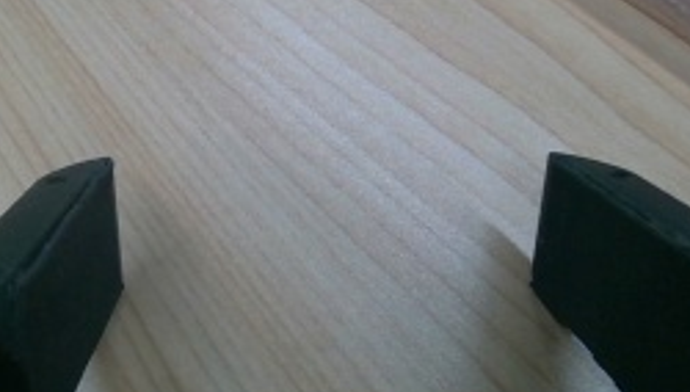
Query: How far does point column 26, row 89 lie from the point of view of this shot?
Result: Approximately 116 mm.
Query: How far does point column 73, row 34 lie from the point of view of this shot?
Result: Approximately 123 mm.
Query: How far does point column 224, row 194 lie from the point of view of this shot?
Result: Approximately 111 mm.
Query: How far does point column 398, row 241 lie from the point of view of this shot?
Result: Approximately 110 mm.
